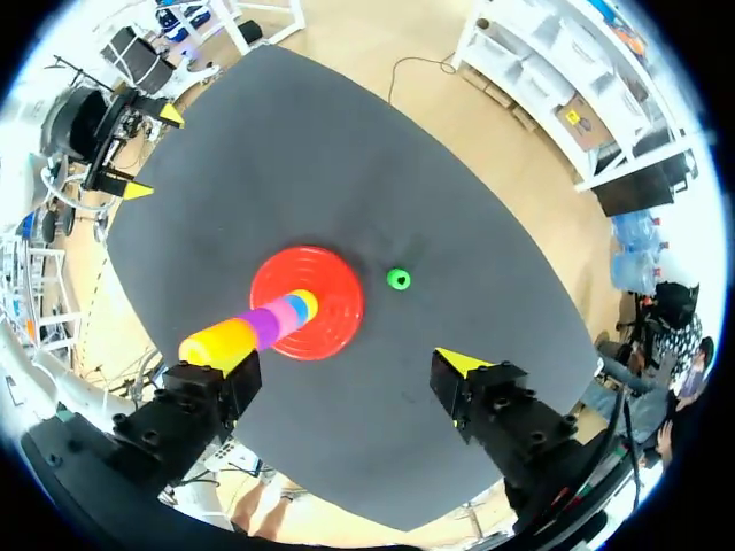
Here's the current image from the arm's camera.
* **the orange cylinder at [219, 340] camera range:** 0.137m
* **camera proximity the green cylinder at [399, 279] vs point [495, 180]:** The green cylinder at [399, 279]
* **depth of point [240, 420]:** 0.369m
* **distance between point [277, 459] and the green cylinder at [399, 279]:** 0.440m
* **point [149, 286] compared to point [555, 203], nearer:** Point [149, 286]
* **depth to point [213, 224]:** 0.372m
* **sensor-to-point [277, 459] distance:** 0.365m
